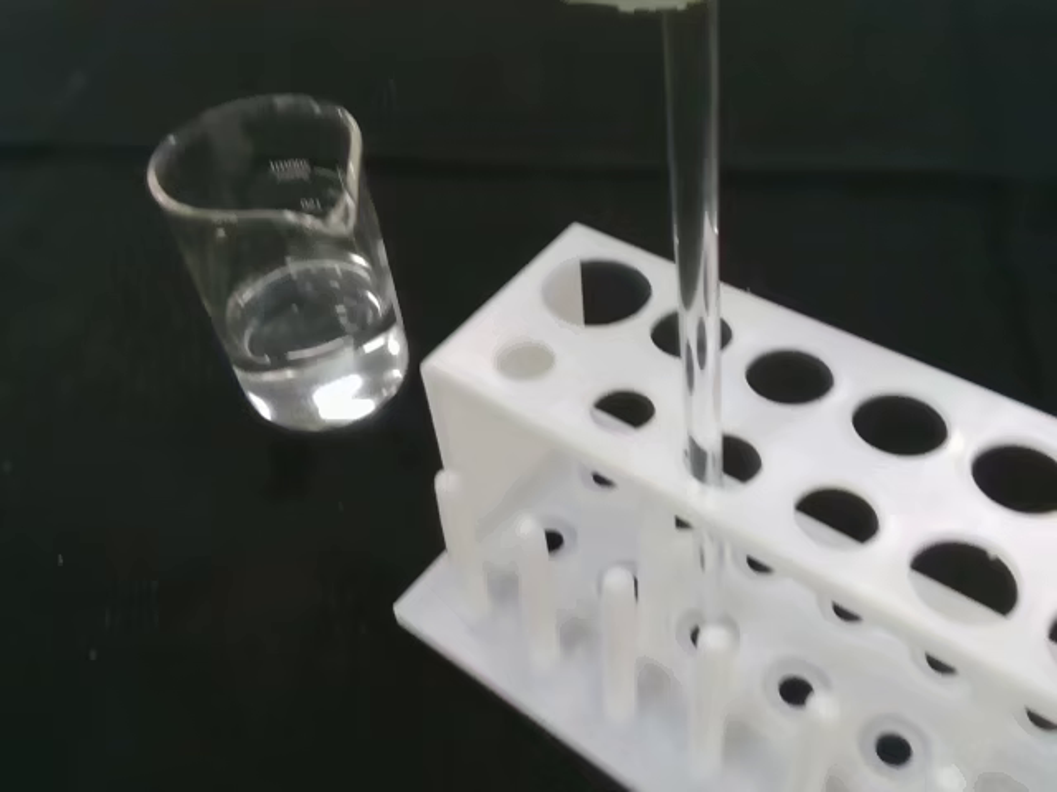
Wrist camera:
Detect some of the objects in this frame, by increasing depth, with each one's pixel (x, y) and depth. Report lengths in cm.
- white test tube rack: [866, 601], 21.0 cm
- glass beaker: [266, 202], 36.5 cm

